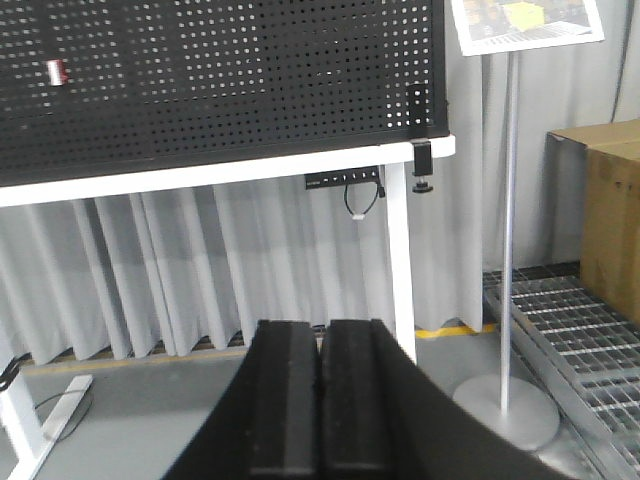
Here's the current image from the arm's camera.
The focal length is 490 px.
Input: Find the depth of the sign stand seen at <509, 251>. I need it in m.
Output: 1.208 m
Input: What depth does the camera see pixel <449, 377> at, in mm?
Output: 1554 mm
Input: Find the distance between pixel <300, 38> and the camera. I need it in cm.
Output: 81.1 cm
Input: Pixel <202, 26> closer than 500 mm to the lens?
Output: no
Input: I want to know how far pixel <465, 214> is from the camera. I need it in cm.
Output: 161.6 cm
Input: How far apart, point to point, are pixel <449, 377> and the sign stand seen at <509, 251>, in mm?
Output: 542 mm
